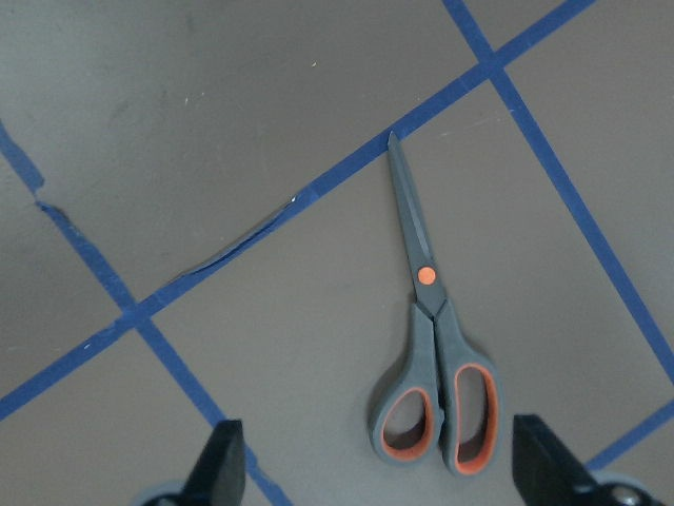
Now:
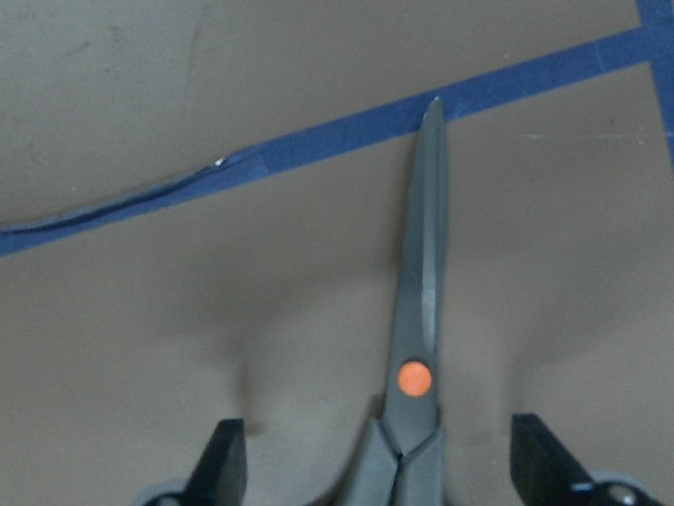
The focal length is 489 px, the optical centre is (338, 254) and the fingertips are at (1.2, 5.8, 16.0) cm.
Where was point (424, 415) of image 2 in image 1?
[438, 292]
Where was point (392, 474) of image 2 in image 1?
[431, 327]
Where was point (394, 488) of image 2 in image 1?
[434, 334]
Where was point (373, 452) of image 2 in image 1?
[418, 319]
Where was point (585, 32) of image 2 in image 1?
[452, 74]
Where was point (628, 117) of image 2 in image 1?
[488, 109]
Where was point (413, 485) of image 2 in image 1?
[443, 328]
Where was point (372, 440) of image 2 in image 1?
[416, 313]
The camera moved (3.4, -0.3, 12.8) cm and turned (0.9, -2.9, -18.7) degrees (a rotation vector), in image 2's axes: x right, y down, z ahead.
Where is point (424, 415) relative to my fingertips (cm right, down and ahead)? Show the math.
Same point in image 1: (438, 292)
Lens distortion: small
With the camera's turn undone = (438, 292) rotated by (-0.9, 2.9, 18.7) degrees = (445, 335)
Shift in y = 335 - 415 = -80 px
Pixels from centre = 335 - 254 = 81 px
Depth = (focal length × move down - pixels from centre × move ahead) / shift = (489 × (-0.3) - 81 × 12.8) / (-80) = (-146.7 - 1036.8) / (-80) = -1183.5 / (-80) = 14.8 cm
Right of the camera = (x - centre x) × depth / focal length = (424 - 338) × 14.8 / 489 = 2.6 cm
Down from the camera = (y - centre y) × depth / focal length = (415 - 254) × 14.8 / 489 = 4.9 cm
Offset = (right, down, depth) - fingertips = (2.6, 4.9, 14.8) - (1.2, 5.8, 16.0) = (1.4, -0.9, -1.2) cm
If I closed now, would that point be between the fingertips? yes
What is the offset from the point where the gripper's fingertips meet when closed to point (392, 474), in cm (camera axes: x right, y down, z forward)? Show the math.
Same point in image 1: (431, 327)
Lens distortion: small
With the camera's turn undone = (431, 327) rotated by (-0.9, 2.9, 18.7) degrees = (427, 366)
Shift in y = 366 - 474 = -108 px
Pixels from centre = 366 - 254 = 112 px
Depth = (focal length × move down - pixels from centre × move ahead) / shift = (489 × (-0.3) - 112 × 12.8) / (-108) = (-146.7 - 1433.6) / (-108) = -1580.3 / (-108) = 14.6 cm
Right of the camera = (x - centre x) × depth / focal length = (392 - 338) × 14.6 / 489 = 1.6 cm
Down from the camera = (y - centre y) × depth / focal length = (474 - 254) × 14.6 / 489 = 6.6 cm
Offset = (right, down, depth) - fingertips = (1.6, 6.6, 14.6) - (1.2, 5.8, 16.0) = (0.4, 0.8, -1.4) cm
If I closed now, would that point be between the fingertips? yes
